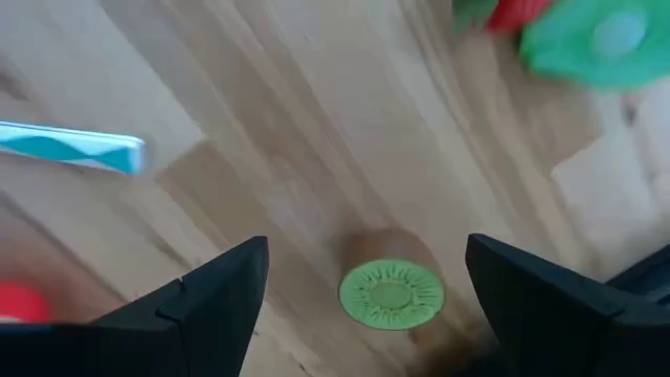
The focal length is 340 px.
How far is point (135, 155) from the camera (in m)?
0.146
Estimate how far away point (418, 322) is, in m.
0.159
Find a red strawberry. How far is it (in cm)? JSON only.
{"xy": [517, 17], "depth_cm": 13.1}
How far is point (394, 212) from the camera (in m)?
0.177
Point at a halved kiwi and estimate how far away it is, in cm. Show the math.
Pixel: (392, 291)
Opposite edges: (339, 294), (444, 294)
Apparent span = 444 - 339 = 105 px
Real span ≈ 4.7 cm
Distance = focal length · real span / apparent span = 340 · 4.7 / 105 = 15.2 cm
